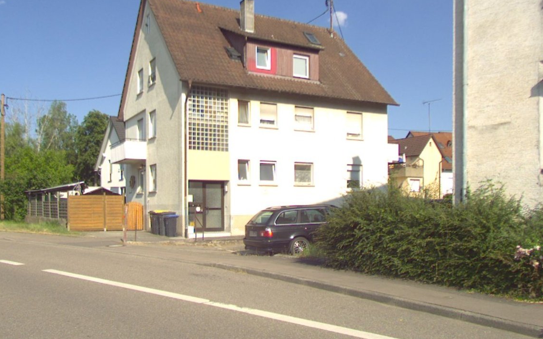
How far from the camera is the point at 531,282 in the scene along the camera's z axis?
7.22 meters

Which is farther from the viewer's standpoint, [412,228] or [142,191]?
[142,191]

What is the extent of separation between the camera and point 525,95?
29.9 feet

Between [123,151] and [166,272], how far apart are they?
53.2 ft

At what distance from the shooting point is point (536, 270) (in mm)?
7224

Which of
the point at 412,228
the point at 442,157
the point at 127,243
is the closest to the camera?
the point at 412,228

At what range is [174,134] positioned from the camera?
21.3 metres

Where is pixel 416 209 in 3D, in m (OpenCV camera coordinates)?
(2.53, 0.70, 8.87)

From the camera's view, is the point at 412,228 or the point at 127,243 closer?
the point at 412,228

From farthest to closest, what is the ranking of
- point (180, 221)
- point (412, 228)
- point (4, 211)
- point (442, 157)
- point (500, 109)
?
point (442, 157), point (4, 211), point (180, 221), point (500, 109), point (412, 228)

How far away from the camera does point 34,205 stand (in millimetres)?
29396

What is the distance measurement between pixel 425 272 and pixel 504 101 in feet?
10.9

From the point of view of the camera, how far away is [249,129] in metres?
22.5

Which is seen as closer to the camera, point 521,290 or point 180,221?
point 521,290

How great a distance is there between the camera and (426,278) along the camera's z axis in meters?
8.27

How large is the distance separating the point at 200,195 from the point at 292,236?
914 centimetres

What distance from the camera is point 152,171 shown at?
24204 mm

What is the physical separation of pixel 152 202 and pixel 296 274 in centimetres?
1619

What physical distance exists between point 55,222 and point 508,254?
21812 mm

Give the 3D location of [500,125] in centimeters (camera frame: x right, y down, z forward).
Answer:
(404, -75, 931)

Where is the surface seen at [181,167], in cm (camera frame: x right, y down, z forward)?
(-392, -8, 2047)

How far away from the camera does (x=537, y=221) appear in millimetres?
8063

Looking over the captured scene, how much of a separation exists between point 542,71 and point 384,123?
18.2 m
